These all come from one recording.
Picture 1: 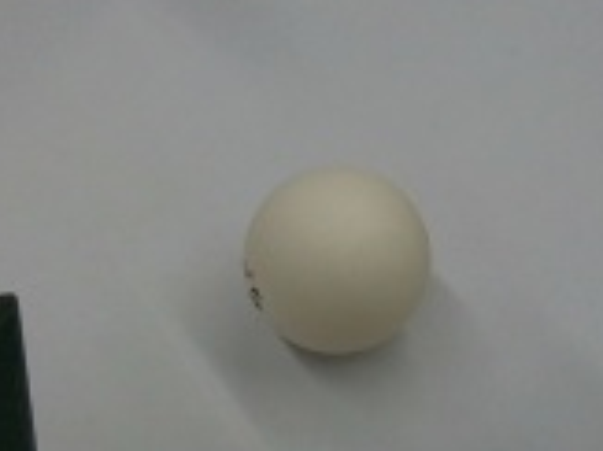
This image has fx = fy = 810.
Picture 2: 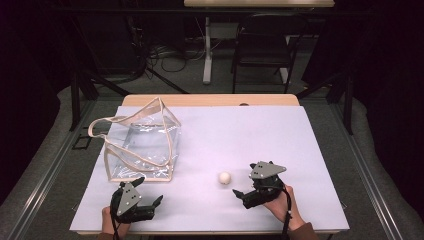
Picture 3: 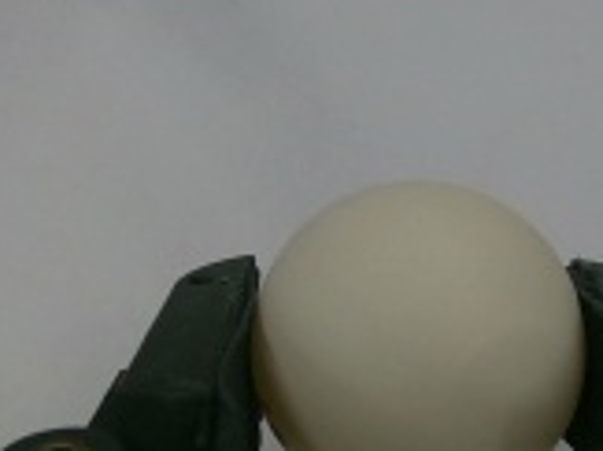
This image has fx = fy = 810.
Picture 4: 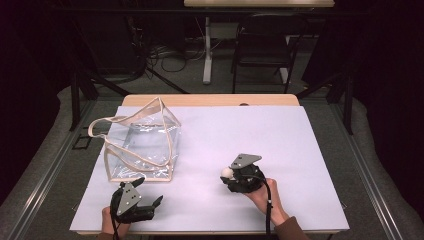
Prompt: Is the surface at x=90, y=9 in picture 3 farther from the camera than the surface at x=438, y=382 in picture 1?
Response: Yes.

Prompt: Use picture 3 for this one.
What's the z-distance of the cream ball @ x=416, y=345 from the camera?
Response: 7.8 cm.

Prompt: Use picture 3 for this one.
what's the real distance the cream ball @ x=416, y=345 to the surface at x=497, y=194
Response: 11.2 cm.

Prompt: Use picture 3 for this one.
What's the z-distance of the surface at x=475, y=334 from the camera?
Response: 7.8 cm.

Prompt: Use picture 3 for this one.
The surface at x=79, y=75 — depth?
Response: 20.0 cm.

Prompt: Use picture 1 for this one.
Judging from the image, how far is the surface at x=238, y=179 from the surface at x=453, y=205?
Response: 5.7 cm.

